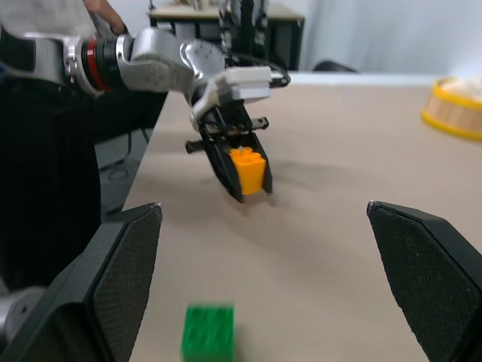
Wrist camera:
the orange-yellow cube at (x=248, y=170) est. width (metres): 0.029
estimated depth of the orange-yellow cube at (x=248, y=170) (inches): 11.7
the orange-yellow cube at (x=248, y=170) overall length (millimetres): 49
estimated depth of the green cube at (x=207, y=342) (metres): 0.165
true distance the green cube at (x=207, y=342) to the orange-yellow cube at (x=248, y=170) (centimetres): 16.7
